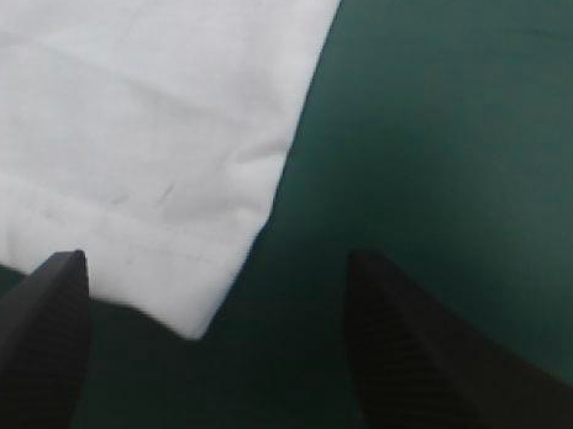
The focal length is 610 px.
side offset from the gripper to the white cloth @ (64, 57) (inches)	1.5 to the left
gripper line to the white cloth @ (64, 57), vertical (wrist cam) (inches)	1.4 up
forward reach from fingertips to the white cloth @ (64, 57) (inches)	2.2
